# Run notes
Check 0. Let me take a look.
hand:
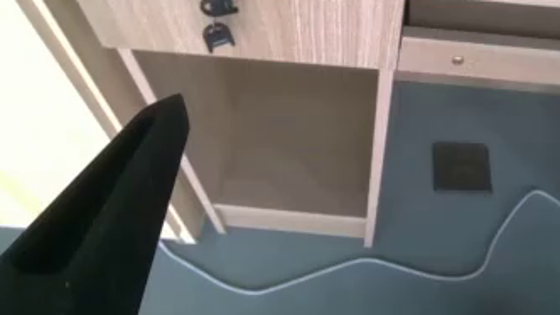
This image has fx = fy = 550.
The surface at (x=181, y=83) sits 769 mm from the camera.
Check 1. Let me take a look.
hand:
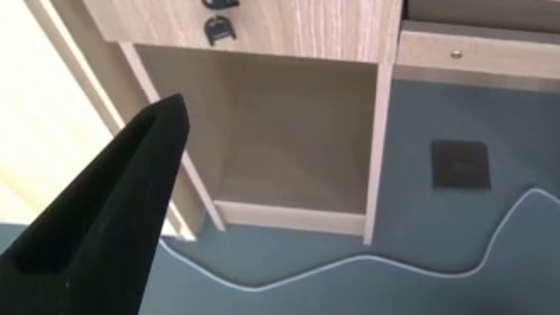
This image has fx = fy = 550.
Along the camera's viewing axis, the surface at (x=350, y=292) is 1042 mm out.
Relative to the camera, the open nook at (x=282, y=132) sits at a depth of 1058 mm.
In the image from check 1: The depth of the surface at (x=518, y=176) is 1100 mm.
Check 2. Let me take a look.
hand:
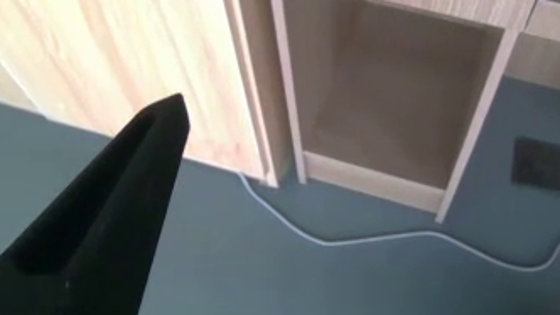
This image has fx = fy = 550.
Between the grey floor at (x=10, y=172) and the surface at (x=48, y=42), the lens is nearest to the surface at (x=48, y=42).
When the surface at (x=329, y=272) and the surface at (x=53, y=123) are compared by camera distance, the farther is the surface at (x=53, y=123).
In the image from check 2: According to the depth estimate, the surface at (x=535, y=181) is 1092 mm from the camera.
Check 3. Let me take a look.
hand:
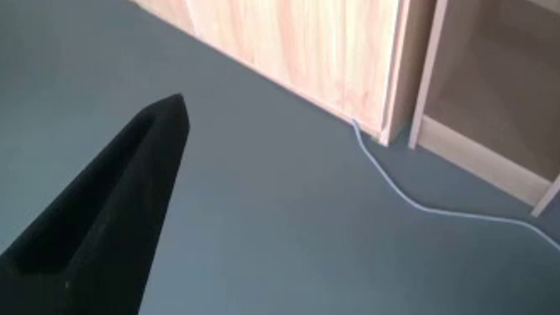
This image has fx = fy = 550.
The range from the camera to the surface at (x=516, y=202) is 1090 mm.
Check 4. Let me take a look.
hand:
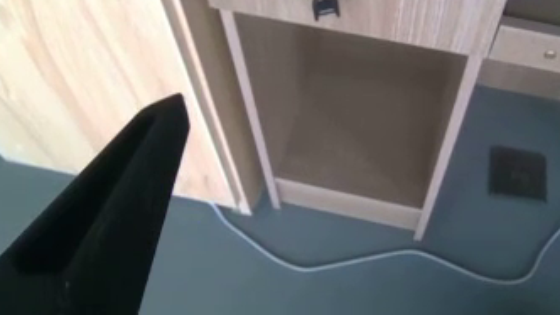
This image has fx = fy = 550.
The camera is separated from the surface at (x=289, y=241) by 1103 mm.
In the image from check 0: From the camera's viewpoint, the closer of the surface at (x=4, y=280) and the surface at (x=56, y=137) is the surface at (x=4, y=280).
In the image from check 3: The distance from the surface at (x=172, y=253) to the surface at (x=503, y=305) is 635 mm.
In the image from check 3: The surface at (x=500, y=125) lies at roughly 1026 mm from the camera.
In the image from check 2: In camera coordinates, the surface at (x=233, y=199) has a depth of 1161 mm.
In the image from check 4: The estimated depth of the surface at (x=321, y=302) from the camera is 1041 mm.
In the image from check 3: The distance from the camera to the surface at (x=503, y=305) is 1005 mm.
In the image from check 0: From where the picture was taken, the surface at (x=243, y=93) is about 1088 mm away.
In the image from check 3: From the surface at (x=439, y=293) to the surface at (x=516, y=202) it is 253 mm.
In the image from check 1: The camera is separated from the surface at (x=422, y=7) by 507 mm.
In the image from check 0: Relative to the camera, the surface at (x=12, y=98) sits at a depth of 662 mm.
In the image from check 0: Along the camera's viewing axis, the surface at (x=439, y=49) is 512 mm out.
